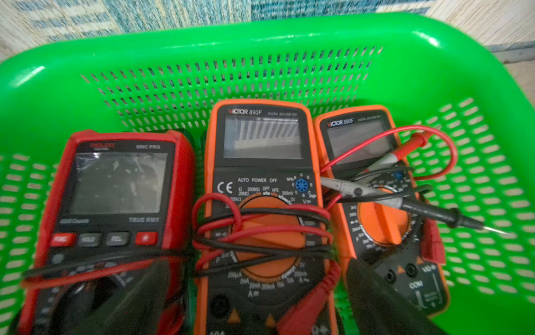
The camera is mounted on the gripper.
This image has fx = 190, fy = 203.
Q: What translation, sideways and vertical only, points the jaws at the orange-cased multimeter located at [260, 158]?
A: right: 1 millimeter and up: 35 millimeters
Q: To reach the dark multimeter located at [121, 197], how far do I go left or right, up or down, forward or back?
A: left: 80 millimeters, up: 22 millimeters and forward: 27 millimeters
Q: What's the z-distance of the orange-cased multimeter located at [260, 158] from the camera?
A: roughly 121 millimeters
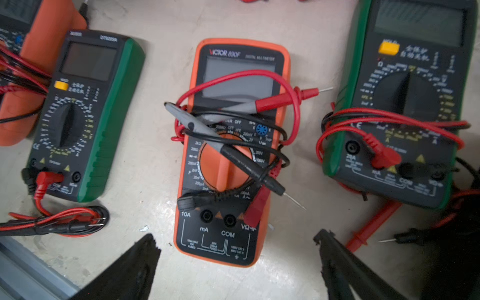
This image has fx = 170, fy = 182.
Q: What translation, sideways and vertical only, points the jaws at the green multimeter located at [100, 60]?
A: left: 148 millimeters and up: 86 millimeters
Q: What's the z-distance of the green multimeter located at [100, 60] from the camera?
A: roughly 182 millimeters
